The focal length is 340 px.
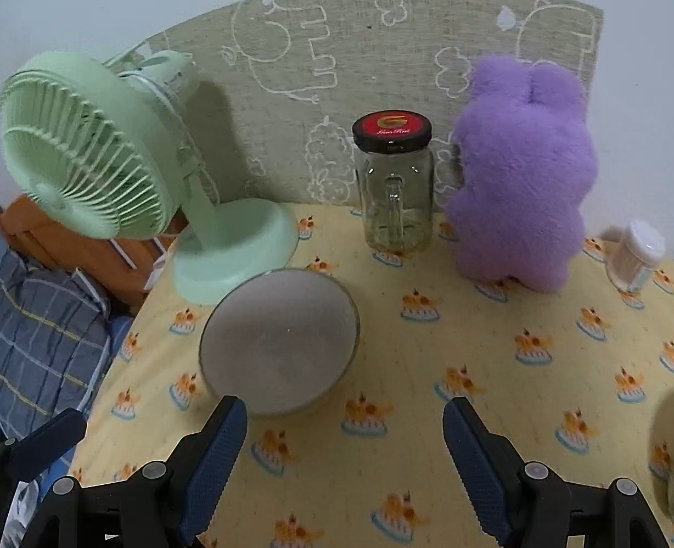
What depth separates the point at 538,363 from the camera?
0.26 metres

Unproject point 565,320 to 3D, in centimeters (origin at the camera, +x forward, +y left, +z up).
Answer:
(27.7, -22.6, -3.9)

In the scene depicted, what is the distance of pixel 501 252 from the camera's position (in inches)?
11.10

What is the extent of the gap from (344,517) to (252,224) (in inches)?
13.23

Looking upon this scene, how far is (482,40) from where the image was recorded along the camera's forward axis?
0.789ft

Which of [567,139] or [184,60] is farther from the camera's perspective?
[184,60]

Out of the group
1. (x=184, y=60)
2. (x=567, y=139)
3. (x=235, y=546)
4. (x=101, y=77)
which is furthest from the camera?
(x=184, y=60)

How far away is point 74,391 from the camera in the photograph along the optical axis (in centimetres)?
62.3

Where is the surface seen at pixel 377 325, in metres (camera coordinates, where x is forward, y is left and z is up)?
(0.312, -0.038, -0.048)

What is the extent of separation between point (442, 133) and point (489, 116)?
86 millimetres

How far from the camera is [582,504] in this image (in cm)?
5.3

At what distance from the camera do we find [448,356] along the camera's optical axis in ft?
0.92

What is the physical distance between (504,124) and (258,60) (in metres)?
0.26

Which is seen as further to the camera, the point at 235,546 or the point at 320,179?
the point at 320,179

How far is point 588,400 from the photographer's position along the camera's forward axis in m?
0.22

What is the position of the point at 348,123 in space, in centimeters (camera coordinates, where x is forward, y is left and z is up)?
(35.7, -1.2, 17.1)

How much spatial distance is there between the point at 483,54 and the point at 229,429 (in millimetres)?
349

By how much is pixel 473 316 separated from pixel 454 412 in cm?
22.1

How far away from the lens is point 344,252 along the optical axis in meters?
0.38

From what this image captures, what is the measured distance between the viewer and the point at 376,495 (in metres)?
0.21

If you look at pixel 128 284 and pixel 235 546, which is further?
pixel 128 284

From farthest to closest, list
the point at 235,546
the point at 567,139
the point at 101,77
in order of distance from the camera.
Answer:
1. the point at 567,139
2. the point at 235,546
3. the point at 101,77

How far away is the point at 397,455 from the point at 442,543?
0.08m
